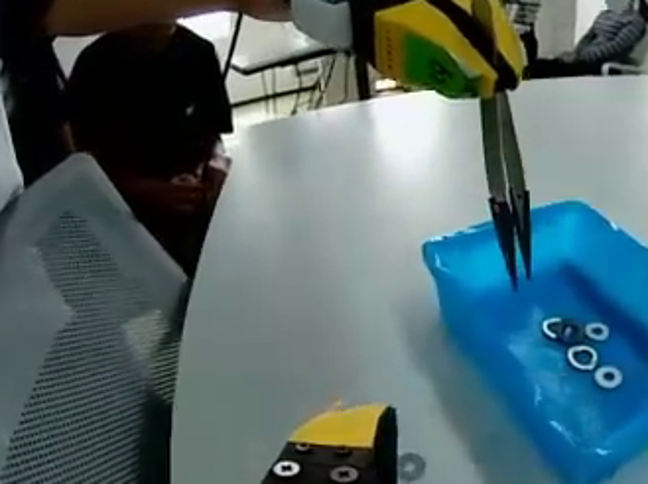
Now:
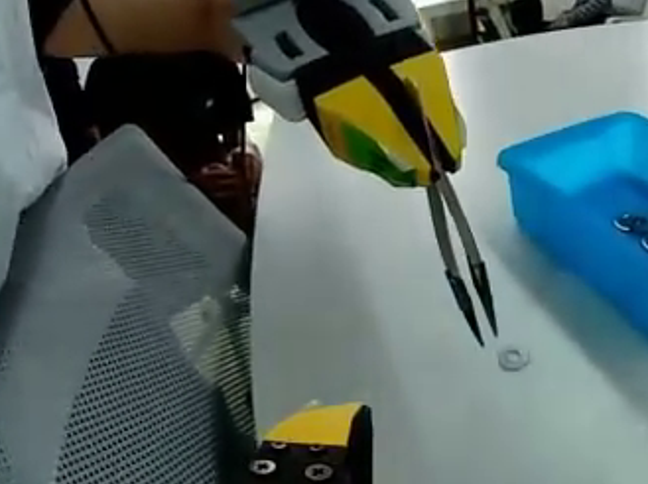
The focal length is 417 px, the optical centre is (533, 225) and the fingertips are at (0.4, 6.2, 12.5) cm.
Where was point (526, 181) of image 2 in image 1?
[449, 279]
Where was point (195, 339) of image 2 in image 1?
[126, 382]
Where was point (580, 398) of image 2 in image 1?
out of view
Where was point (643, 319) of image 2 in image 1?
[550, 447]
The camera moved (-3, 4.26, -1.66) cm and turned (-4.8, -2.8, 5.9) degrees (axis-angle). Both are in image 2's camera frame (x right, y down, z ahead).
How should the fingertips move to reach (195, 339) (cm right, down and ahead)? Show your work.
Same point in image 1: (126, 382)
Lens distortion: too large to triangulate
Depth by eye ≈ 19.7 cm
Right of the camera ≈ -21.9 cm
Down from the camera ≈ 7.4 cm
From the fingertips = (right, down, depth) − fingertips = (-21.9, 7.4, 19.7) − (0.4, 6.2, 12.5) = (-22.3, 1.2, 7.2) cm
Between the fingers? no
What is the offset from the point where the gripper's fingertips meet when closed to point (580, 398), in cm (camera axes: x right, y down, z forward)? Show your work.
Same point in image 1: out of view, so can't triangulate
Depth by eye ≈ 17.8 cm
Right of the camera ≈ 2.1 cm
Down from the camera ≈ 7.9 cm
From the fingertips = (right, down, depth) − fingertips = (2.1, 7.9, 17.8) − (0.4, 6.2, 12.5) = (1.7, 1.7, 5.3) cm
Between the fingers? no
